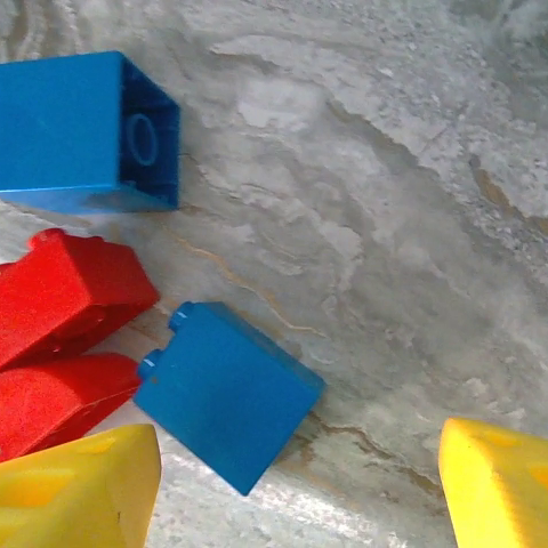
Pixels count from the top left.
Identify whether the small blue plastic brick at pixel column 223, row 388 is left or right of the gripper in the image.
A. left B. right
A. left
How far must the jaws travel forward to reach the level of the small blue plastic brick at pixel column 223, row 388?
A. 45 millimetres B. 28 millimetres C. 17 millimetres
C. 17 millimetres
